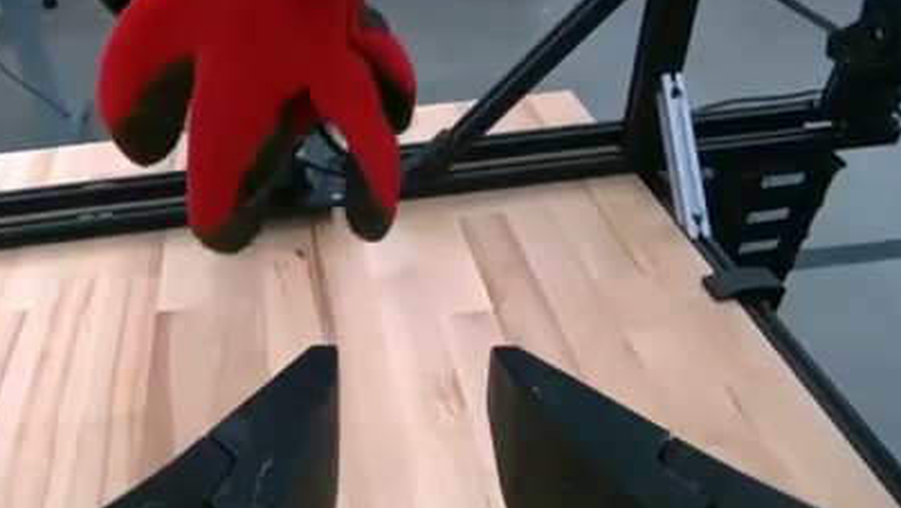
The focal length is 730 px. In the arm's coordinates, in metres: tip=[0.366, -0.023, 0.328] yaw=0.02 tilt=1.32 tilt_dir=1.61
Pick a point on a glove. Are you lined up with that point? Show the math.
Glove: pixel (252, 46)
Spot straight below the gripper: below the image
Error right in the image ≈ -0.039 m
Error up in the image ≈ 0.130 m
Image right, in the arm's axes = (cos(yaw), sin(yaw)) = (cos(0.02), sin(0.02)) = (1.000, 0.020)
Image up, in the arm's axes = (-sin(yaw), cos(yaw)) = (-0.020, 1.000)
Move = error right × image right + error up × image up = -0.039 × (1.000, 0.020) + 0.130 × (-0.020, 1.000) = (-0.042, 0.129) m
Goal = tip + move = (0.366, -0.023) + (-0.042, 0.129) = (0.324, 0.106) m
Length of the move = √((-0.042)² + 0.129²) = 0.136 m
Lined up (within 0.02 m)? 0.136 ≥ 0.02, so no
